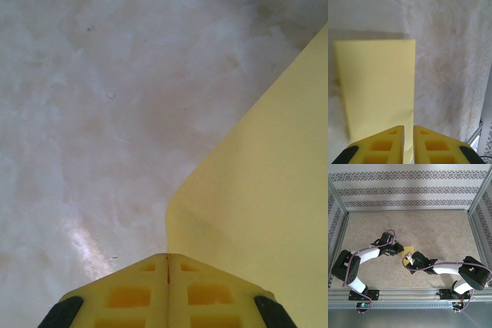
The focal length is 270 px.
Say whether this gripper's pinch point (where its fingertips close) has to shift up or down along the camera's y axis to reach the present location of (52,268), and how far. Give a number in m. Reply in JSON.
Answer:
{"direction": "down", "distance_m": 0.020}

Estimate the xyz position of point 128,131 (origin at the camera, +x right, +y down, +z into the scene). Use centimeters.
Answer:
(-2.0, -1.9, 15.4)

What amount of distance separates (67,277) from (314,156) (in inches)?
5.30

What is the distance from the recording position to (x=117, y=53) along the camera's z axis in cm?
17.3

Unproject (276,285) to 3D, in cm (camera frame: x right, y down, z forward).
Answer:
(4.7, 5.0, 11.0)

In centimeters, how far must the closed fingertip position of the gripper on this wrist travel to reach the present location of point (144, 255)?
4.2

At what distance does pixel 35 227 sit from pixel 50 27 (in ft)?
0.467

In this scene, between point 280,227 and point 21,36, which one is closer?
point 280,227

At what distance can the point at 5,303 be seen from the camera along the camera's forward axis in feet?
0.468

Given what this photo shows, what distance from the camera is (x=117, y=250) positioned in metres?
0.136

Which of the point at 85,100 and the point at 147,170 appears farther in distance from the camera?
the point at 85,100

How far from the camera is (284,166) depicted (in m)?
0.122

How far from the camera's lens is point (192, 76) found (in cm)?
15.5

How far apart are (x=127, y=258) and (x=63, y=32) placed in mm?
160

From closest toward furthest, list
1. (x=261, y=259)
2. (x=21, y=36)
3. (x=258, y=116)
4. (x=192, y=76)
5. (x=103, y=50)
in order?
(x=261, y=259) → (x=258, y=116) → (x=192, y=76) → (x=103, y=50) → (x=21, y=36)

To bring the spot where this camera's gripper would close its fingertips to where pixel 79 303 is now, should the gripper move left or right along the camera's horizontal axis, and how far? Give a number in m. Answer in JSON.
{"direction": "left", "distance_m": 0.021}

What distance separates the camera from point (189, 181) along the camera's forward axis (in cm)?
13.7

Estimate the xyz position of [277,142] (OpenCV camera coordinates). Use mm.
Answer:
(53, -10, 126)

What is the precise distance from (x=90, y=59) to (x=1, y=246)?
0.415ft

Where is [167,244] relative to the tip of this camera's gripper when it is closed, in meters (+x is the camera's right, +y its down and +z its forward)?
(0.001, 0.003, 0.038)

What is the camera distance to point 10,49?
0.651ft

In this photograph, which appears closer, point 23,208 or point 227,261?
point 227,261

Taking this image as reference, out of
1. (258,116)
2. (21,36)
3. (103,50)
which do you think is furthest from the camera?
(21,36)

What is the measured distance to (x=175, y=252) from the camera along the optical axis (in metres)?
0.127

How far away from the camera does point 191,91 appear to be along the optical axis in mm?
152

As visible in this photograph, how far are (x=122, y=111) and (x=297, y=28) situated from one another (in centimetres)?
10.8

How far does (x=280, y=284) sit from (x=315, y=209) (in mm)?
35
